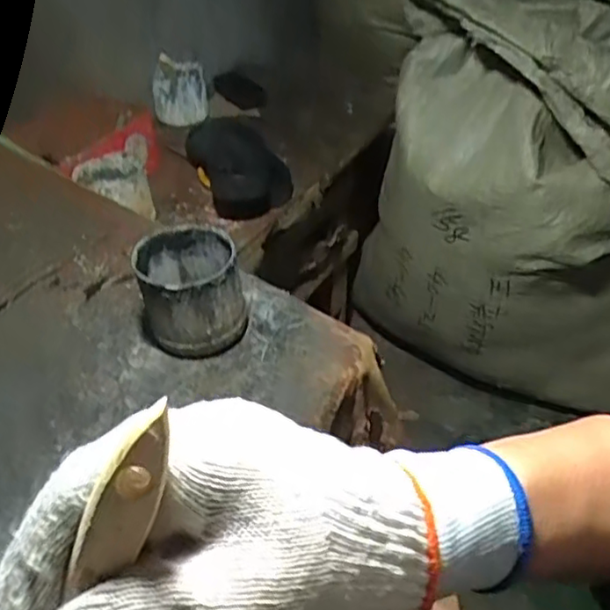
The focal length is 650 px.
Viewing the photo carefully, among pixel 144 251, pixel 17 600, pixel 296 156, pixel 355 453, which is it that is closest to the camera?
pixel 17 600

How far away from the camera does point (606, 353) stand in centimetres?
112.1

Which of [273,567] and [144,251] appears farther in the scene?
[144,251]

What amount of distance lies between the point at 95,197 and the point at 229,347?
0.971 feet

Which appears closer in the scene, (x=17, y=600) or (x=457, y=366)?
(x=17, y=600)

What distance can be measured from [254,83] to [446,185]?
0.399 metres

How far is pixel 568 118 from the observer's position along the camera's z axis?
0.868 metres

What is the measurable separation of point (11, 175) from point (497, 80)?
662 millimetres

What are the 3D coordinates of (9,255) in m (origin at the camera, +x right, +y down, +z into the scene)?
(-0.330, -0.055, 0.721)

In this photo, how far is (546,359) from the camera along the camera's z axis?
3.624 ft

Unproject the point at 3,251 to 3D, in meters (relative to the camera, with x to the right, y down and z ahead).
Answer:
(-0.338, -0.059, 0.723)

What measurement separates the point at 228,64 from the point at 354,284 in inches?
19.57

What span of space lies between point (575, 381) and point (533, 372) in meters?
0.082

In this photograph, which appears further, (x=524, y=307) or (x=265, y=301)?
(x=524, y=307)

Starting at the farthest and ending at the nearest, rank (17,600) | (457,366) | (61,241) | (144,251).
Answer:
1. (457,366)
2. (61,241)
3. (144,251)
4. (17,600)

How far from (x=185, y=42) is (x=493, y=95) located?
0.572m

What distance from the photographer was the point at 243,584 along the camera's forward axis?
0.614ft

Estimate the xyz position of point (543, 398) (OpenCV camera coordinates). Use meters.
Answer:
(0.437, 0.171, 1.184)

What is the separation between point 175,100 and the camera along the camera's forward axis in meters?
1.062

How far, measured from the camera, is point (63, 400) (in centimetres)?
55.8

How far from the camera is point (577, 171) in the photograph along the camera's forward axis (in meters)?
0.879

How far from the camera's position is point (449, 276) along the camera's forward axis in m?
1.057

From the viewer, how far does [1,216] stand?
74.3 centimetres
